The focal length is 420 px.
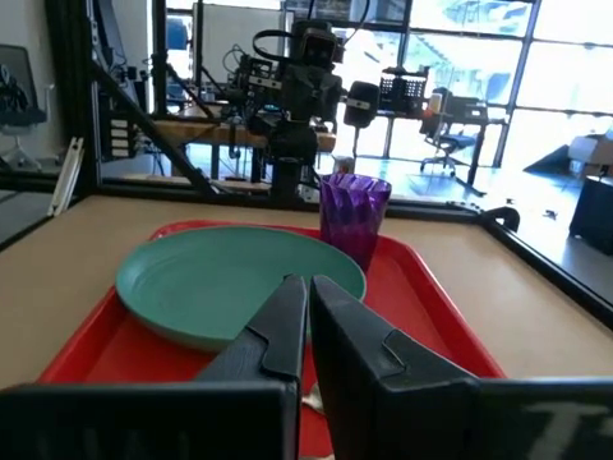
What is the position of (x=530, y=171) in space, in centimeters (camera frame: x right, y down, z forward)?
(267.9, -69.9, 516.5)

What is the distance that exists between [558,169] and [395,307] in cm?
548.6

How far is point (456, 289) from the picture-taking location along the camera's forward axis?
56.4cm

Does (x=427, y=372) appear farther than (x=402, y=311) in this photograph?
No

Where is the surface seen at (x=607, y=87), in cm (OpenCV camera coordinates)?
(331.8, -157.7, 480.8)

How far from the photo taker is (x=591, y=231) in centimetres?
369.1

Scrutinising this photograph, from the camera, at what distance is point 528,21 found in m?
4.608

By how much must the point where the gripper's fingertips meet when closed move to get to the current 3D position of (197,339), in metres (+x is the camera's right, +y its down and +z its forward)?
(-0.093, 0.071, 0.226)

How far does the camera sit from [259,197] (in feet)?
2.599

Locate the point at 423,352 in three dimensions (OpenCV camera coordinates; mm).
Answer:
(19, 20, 69)

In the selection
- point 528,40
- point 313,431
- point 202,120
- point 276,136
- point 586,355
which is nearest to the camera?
point 313,431

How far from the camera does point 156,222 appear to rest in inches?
26.37

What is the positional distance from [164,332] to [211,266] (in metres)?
0.167

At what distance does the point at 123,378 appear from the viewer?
1.072ft

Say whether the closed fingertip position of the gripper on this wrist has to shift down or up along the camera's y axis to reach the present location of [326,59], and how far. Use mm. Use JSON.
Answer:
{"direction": "up", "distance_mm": 259}

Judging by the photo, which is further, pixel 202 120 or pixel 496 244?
pixel 202 120

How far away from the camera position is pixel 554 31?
4648 millimetres

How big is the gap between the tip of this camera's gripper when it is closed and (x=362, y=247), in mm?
426

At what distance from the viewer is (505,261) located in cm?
67.2

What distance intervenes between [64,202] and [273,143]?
37.5 cm

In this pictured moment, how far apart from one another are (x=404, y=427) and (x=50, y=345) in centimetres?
39.7

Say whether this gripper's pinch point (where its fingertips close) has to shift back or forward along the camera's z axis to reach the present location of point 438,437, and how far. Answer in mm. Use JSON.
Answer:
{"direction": "back", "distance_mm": 64}

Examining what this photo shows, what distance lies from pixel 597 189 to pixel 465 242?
3.649m

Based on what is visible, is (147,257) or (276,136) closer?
(147,257)

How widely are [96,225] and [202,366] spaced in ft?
1.291

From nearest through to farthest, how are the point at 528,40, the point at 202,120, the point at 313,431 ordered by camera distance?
the point at 313,431, the point at 202,120, the point at 528,40

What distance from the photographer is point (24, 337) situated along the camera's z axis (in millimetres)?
362
